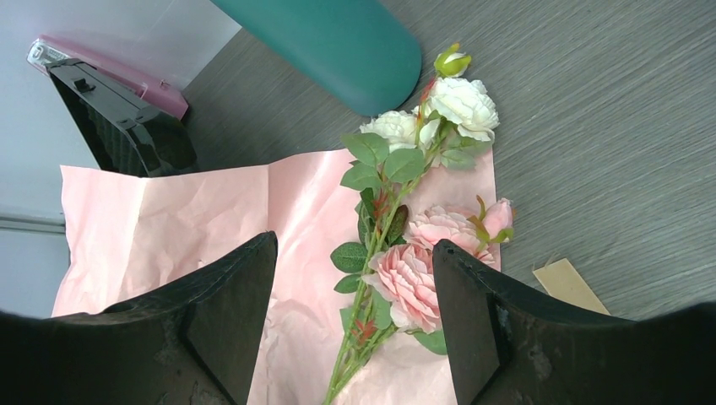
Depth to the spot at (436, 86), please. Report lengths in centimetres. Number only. 29.2
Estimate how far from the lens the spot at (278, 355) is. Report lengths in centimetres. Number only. 41.2
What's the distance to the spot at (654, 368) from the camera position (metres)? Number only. 0.043
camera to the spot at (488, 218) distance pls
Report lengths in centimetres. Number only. 26.6
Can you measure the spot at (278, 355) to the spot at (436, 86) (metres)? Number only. 0.330
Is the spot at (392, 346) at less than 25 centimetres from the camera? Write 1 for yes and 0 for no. 0
